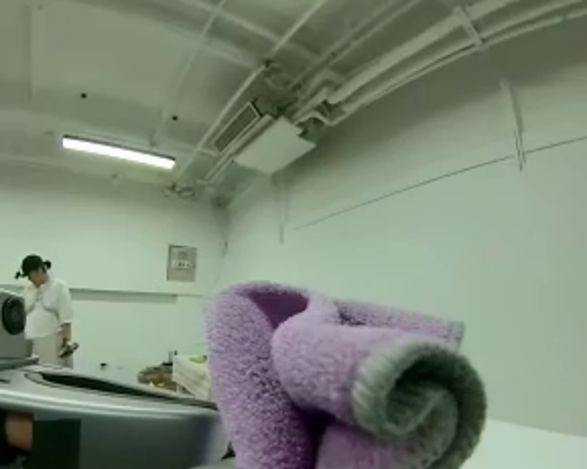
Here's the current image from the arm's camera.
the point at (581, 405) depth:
1.00 meters
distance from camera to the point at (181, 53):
2.78 meters
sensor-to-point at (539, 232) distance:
1.45 meters
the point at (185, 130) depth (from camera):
3.83 meters
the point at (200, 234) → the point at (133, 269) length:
1.19 meters
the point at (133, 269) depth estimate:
4.36 meters
